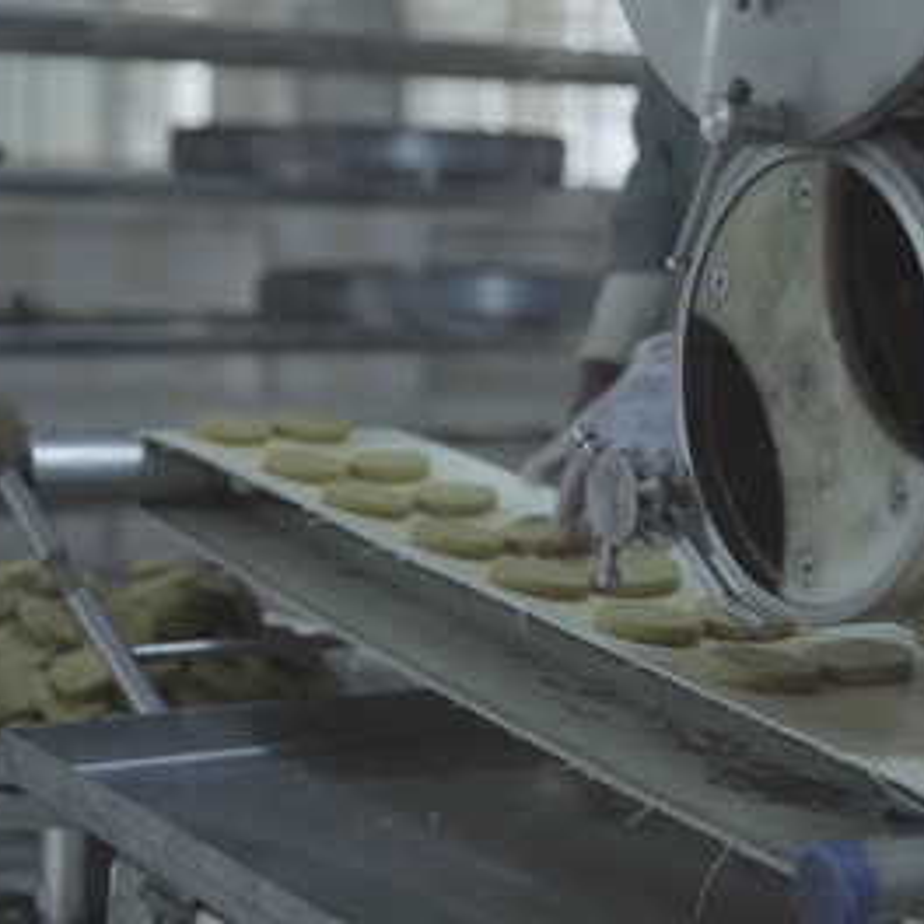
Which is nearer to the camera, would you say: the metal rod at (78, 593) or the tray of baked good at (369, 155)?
metal rod
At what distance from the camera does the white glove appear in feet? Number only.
7.4
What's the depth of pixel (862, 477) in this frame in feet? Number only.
6.3
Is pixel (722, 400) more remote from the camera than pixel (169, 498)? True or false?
False.
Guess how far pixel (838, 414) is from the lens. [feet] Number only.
6.3
